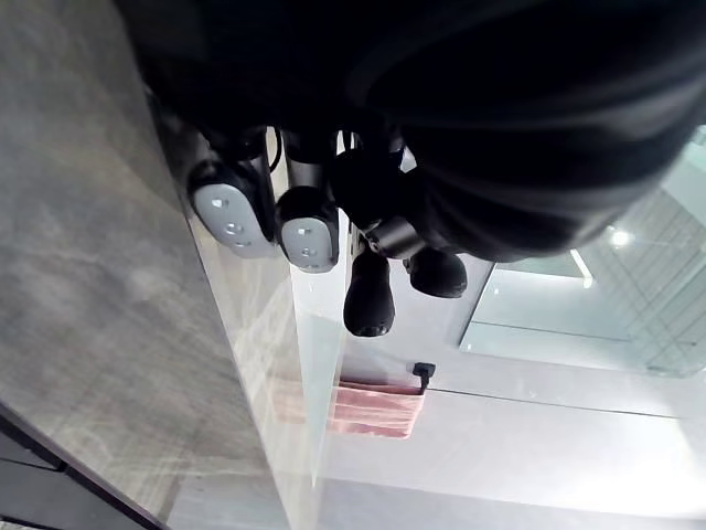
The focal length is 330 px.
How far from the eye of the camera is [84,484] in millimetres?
242

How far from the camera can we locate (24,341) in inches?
5.49

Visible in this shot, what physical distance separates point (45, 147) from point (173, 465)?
0.228 metres

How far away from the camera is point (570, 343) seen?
86.7 cm

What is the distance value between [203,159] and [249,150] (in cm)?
1.9

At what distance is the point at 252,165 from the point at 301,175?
0.013 m

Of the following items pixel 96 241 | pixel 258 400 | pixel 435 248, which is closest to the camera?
pixel 435 248

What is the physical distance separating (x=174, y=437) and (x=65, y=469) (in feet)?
0.303

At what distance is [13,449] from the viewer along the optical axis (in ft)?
0.639

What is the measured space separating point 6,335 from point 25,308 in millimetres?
24

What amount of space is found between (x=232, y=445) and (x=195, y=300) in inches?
5.02

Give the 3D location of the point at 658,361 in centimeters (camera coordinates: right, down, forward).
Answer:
(77.3, 21.9, 88.0)

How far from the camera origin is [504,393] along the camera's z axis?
3.469 ft

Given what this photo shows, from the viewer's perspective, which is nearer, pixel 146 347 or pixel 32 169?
pixel 32 169

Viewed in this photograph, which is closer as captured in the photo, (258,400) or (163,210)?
(163,210)

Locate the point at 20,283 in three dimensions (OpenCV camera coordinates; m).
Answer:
(-0.123, 0.002, 0.119)

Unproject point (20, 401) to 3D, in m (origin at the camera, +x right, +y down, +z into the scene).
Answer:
(-0.181, 0.065, 0.175)

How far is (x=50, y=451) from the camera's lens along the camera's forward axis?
0.669ft

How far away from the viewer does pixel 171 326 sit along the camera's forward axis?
0.433 feet

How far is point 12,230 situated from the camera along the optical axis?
10.5 cm

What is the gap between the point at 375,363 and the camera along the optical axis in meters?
1.046

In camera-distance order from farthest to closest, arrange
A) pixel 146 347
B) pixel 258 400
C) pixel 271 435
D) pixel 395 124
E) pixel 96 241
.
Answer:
1. pixel 271 435
2. pixel 258 400
3. pixel 146 347
4. pixel 96 241
5. pixel 395 124

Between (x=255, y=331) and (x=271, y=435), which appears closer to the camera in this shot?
(x=255, y=331)
